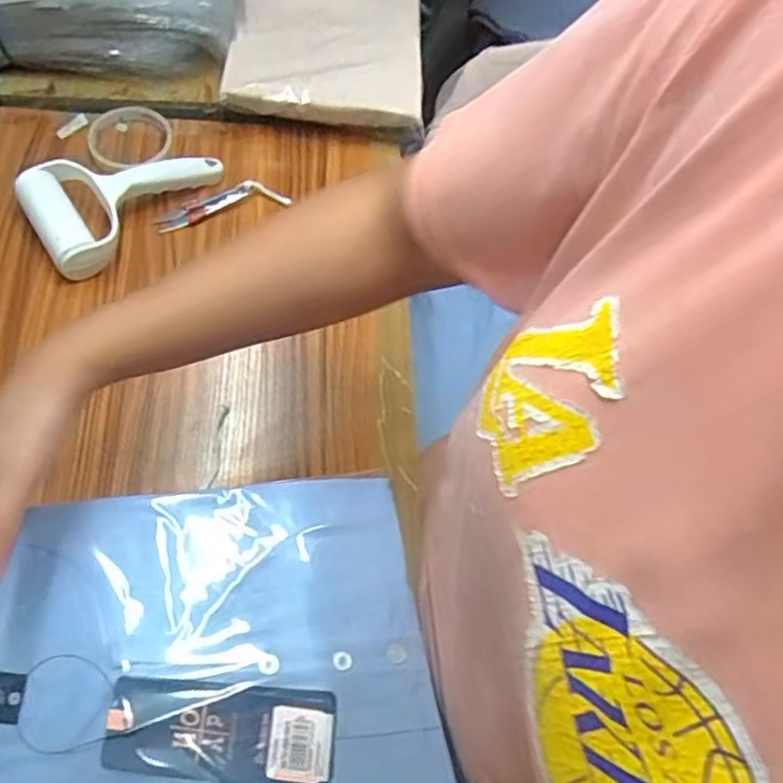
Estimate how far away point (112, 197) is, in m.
0.622
